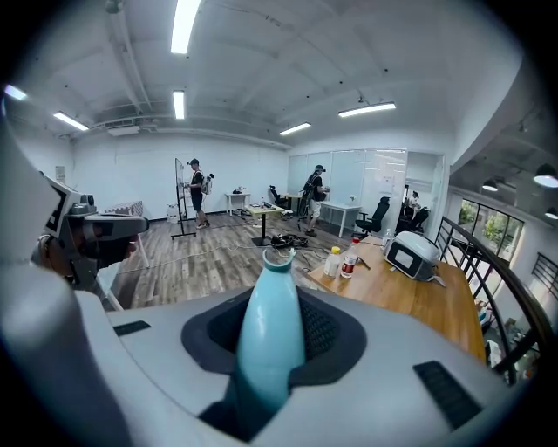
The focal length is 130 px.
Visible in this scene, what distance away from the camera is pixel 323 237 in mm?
3115

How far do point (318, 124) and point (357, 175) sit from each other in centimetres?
244.1

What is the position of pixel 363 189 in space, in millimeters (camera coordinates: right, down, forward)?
(2410, -946, 3329)

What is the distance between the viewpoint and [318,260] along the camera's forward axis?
7.141 ft

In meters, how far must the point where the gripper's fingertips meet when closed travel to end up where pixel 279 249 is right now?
2.44

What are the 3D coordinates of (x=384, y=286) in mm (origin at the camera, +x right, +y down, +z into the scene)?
(570, 350, 558)

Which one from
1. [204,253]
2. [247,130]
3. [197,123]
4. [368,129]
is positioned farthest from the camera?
[247,130]

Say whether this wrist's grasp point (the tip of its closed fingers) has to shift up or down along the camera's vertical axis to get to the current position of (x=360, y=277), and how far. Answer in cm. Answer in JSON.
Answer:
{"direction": "down", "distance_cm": 26.3}

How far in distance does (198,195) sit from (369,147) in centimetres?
479.8

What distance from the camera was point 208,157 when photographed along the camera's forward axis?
4046mm

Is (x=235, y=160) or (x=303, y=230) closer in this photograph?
(x=303, y=230)

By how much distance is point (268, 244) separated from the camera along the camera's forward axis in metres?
2.63

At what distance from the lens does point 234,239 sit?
2799 millimetres

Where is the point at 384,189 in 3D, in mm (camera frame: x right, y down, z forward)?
(2794, -872, 2862)

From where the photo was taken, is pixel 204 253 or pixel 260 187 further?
pixel 260 187

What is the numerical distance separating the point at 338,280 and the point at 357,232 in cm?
347.2

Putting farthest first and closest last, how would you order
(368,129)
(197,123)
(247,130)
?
(247,130) → (197,123) → (368,129)

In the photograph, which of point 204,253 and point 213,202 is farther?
point 213,202

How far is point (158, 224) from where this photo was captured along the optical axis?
3.26 meters

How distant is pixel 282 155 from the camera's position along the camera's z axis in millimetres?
5589

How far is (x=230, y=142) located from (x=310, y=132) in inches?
120.82

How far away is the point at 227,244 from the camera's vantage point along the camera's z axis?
260.0cm

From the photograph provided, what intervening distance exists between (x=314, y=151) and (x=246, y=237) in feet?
13.02

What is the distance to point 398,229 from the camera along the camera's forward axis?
2.86 m

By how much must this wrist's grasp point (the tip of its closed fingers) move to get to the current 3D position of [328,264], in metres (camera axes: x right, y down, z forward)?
(0.268, 0.168, 0.545)

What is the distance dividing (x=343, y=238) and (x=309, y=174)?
2.88m

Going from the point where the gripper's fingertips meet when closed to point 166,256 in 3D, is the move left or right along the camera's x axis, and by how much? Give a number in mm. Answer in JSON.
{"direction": "left", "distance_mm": 2008}
